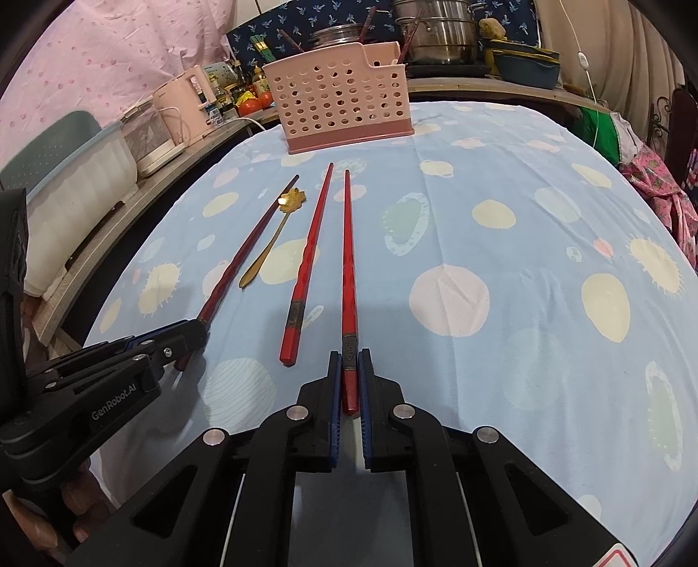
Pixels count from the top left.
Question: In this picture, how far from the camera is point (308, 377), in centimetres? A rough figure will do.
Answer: 13 cm

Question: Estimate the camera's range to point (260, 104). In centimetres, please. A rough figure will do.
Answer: 76 cm

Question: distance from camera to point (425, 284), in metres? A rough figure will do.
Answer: 0.15 m

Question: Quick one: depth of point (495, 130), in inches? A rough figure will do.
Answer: 11 in

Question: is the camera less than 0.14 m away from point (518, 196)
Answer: No

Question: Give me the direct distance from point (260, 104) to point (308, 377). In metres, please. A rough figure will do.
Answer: 1.01 m

